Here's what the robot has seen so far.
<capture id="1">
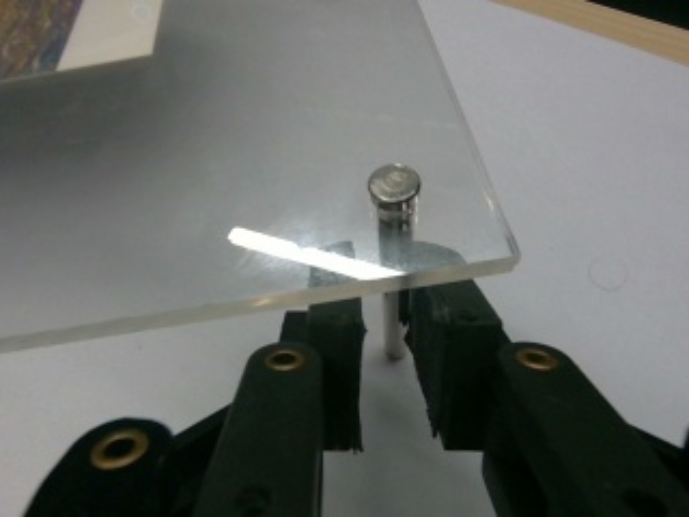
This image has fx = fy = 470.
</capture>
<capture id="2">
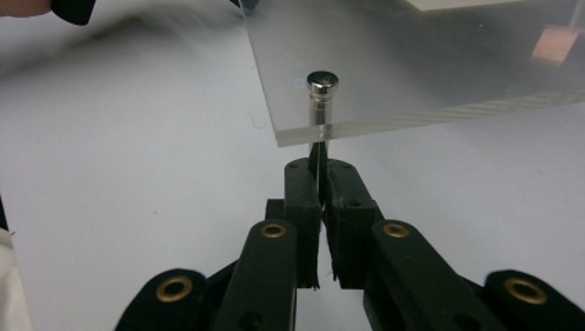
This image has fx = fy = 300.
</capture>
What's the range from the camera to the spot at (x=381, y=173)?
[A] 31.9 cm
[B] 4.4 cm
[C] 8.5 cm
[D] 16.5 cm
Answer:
[D]
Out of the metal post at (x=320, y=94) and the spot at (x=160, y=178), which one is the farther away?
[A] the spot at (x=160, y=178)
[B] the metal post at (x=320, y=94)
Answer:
[A]
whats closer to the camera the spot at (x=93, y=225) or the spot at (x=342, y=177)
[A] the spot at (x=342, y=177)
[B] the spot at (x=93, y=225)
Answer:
[A]
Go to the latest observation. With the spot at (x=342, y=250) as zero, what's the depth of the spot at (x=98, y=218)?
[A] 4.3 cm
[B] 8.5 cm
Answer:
[B]
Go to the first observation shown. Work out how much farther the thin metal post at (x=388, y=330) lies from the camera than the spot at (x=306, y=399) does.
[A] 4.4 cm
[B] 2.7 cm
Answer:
[A]
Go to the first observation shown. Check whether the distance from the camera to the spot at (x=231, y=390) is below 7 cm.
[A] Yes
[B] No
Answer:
[B]
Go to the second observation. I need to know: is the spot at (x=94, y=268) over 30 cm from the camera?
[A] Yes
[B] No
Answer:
[B]
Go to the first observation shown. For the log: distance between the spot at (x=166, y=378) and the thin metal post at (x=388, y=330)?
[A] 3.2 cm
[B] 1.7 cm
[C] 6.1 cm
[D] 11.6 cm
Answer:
[C]
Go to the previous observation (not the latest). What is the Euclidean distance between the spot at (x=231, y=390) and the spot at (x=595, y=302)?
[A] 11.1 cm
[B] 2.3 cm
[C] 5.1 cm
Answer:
[A]
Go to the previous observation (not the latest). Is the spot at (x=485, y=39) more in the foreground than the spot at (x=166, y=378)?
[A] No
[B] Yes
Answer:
[A]
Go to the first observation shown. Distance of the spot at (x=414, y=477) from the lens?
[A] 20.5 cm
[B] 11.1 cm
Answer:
[B]
